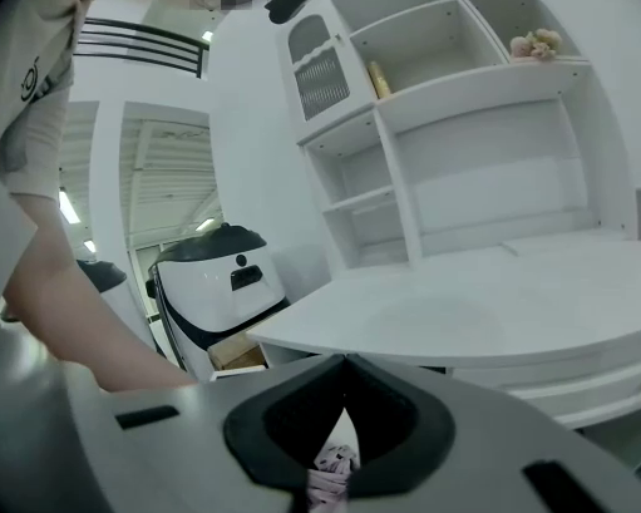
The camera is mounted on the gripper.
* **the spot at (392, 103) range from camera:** 442 millimeters.
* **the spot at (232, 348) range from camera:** 509 millimeters.
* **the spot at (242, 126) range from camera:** 1172 millimeters.
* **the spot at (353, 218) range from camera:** 805 millimeters.
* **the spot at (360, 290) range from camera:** 486 millimeters.
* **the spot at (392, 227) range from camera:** 723 millimeters.
